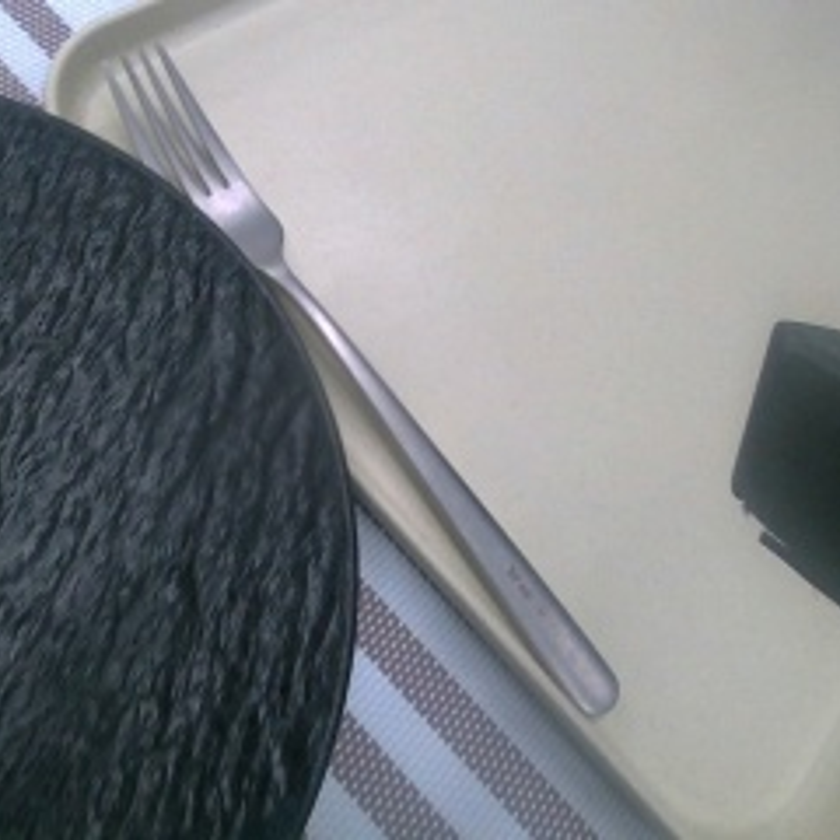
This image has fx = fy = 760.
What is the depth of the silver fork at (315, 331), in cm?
18.3
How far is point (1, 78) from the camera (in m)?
0.200
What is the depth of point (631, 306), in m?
0.219
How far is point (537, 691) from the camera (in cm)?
17.1
